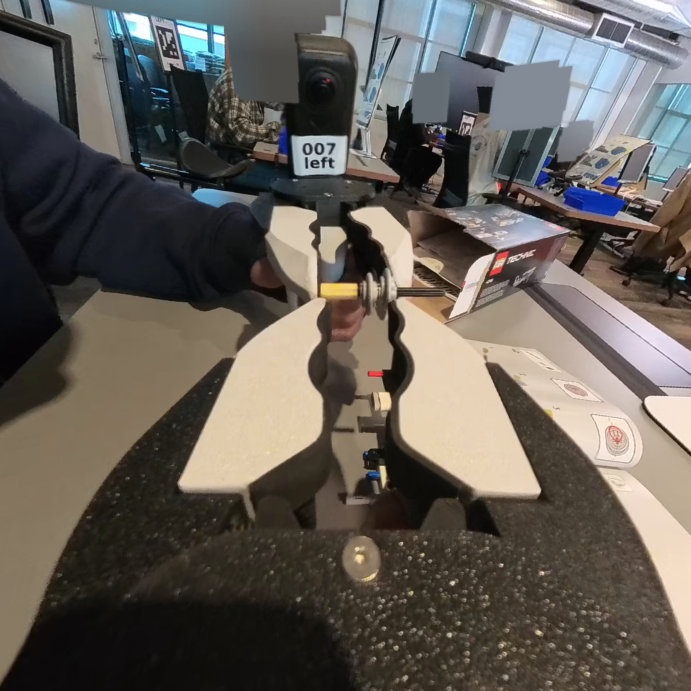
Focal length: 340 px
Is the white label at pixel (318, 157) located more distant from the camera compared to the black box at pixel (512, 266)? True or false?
false
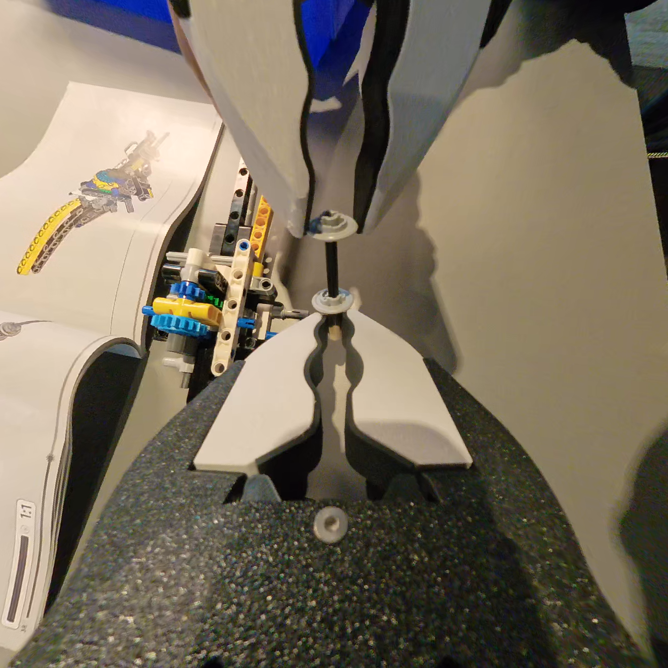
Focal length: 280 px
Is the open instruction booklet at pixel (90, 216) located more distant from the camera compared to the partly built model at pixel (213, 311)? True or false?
true
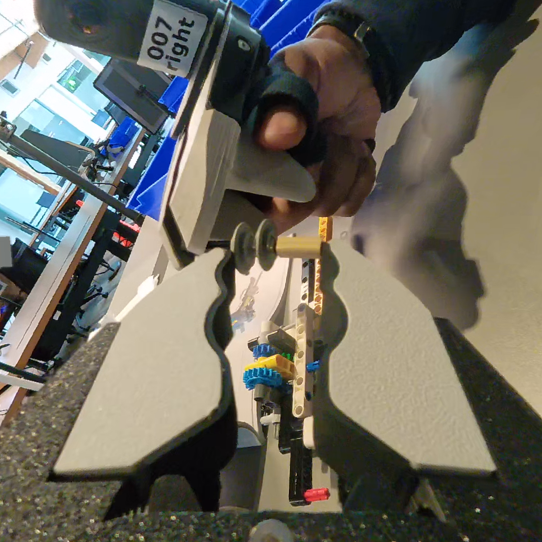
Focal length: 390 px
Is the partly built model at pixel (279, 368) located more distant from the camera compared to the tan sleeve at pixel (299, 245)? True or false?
true
